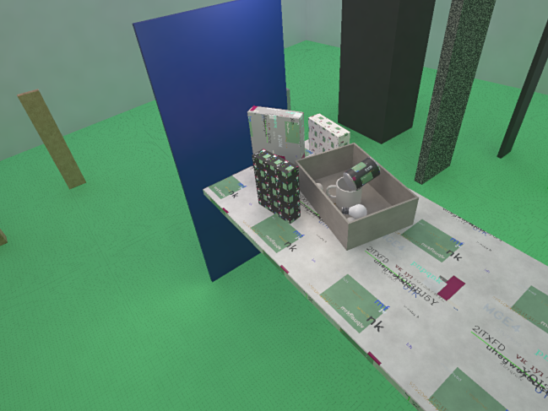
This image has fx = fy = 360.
Can you tell how far the mug at (x=345, y=196) is from the camera?
125 centimetres.
How far back from the lens is the box at (x=278, y=132)?
131 centimetres.
In three-dimensional space, how far apart are the mug at (x=345, y=196) and the box at (x=278, y=132)?
34 centimetres.
How far is the spot at pixel (x=322, y=122) located from the spot at pixel (x=26, y=376)?
185 centimetres.
Guess how far the spot at pixel (x=205, y=372) is from the lens.
175 centimetres.
Please estimate how far the spot at pixel (x=205, y=372) lies from the spot at pixel (x=404, y=214).
121 centimetres.
Find the distance between the spot at pixel (x=26, y=376) and the camera.
181 centimetres.
What's the depth to the spot at pixel (x=323, y=175)?
144 centimetres.
